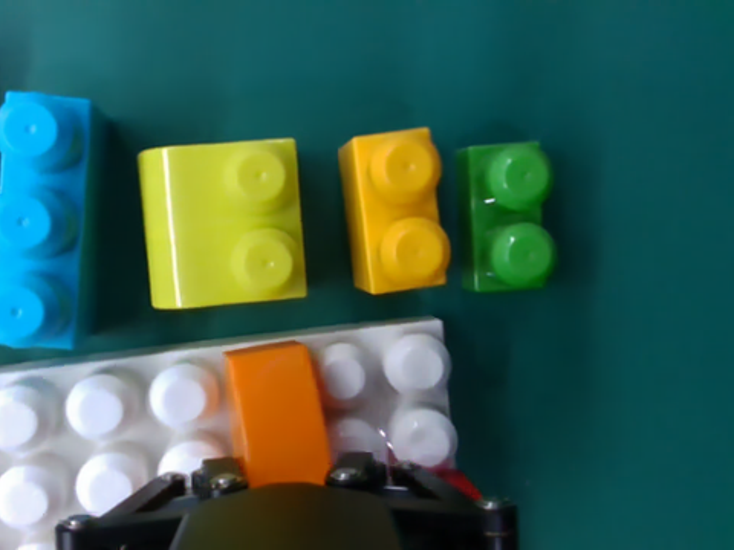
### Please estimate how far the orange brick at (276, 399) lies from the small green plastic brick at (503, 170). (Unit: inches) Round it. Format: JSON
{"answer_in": 5}

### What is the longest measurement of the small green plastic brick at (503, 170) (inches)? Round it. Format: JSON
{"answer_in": 2}

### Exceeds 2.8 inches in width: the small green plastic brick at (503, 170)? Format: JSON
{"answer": false}

